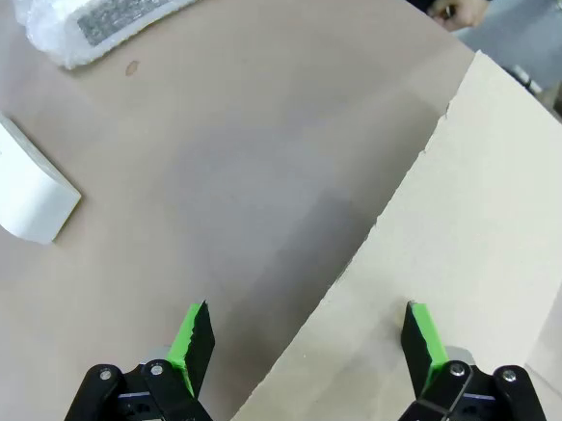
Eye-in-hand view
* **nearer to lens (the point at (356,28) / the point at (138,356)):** point at (138,356)
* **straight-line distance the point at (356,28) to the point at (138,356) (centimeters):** 33.7
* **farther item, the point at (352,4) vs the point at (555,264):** point at (352,4)
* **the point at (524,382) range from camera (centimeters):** 7.5
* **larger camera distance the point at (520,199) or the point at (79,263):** point at (79,263)
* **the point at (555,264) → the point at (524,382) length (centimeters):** 11.7
